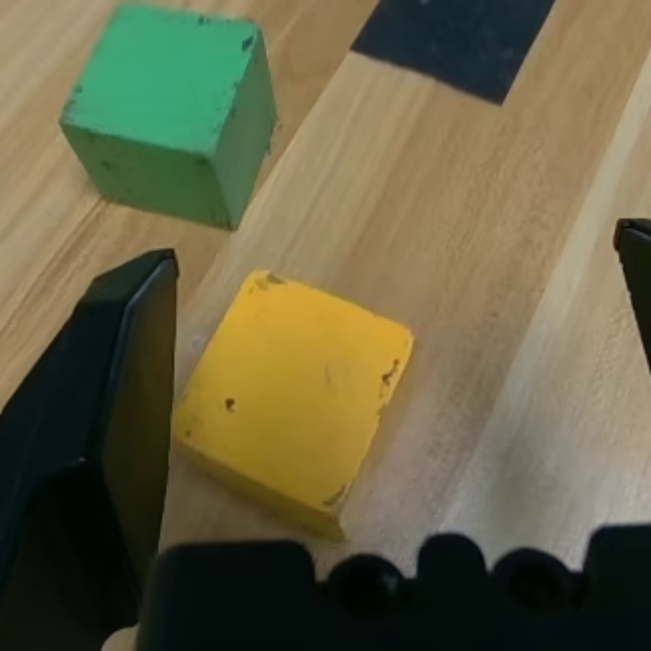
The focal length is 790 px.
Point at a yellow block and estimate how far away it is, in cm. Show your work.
Location: (295, 377)
Edge pixels: (199, 364), (372, 433)
Apparent size = sqrt((372 - 199)^2 + (433 - 364)^2) = 186 px
True size ≈ 3.8 cm
Distance = focal length * true size / apparent size = 790 * 3.8 / 186 = 16.1 cm
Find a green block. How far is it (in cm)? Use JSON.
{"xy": [171, 107], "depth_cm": 18.9}
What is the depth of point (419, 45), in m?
0.240
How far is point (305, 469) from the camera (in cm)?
15.2
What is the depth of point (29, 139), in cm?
23.5
